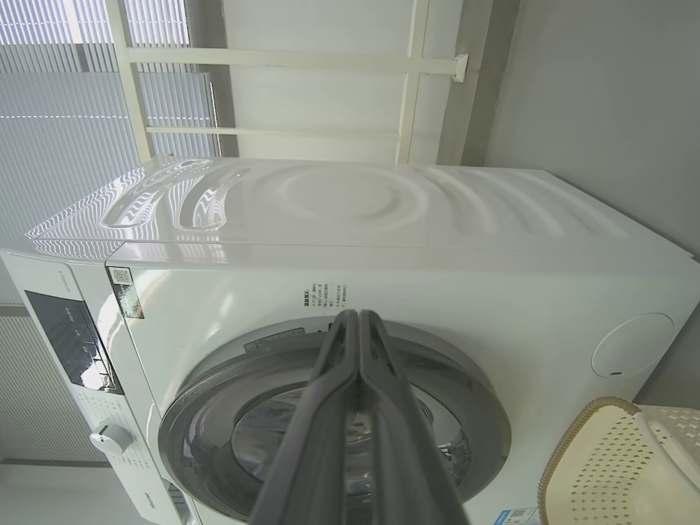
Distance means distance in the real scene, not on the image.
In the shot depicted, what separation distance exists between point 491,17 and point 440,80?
240mm

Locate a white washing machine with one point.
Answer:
(392,219)

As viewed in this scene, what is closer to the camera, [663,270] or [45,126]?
[663,270]

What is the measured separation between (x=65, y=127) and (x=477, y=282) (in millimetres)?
1371

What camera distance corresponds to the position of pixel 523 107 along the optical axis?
0.87 meters

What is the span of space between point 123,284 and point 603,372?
0.58m

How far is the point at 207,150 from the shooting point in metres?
1.14

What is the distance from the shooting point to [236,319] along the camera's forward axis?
1.248 feet

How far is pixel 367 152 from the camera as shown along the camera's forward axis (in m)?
1.18

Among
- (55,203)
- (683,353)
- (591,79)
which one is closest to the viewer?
(683,353)

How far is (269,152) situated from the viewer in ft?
3.80

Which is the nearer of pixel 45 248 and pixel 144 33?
pixel 45 248

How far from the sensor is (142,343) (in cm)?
39.8

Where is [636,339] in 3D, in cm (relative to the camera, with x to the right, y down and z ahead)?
(35.1, 9.4, 42.5)

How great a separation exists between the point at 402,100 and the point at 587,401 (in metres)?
0.93

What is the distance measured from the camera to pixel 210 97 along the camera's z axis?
1061 mm

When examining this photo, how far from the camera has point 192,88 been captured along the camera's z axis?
1.05 meters

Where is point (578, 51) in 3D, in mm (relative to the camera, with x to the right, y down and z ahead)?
(438, -404, 662)
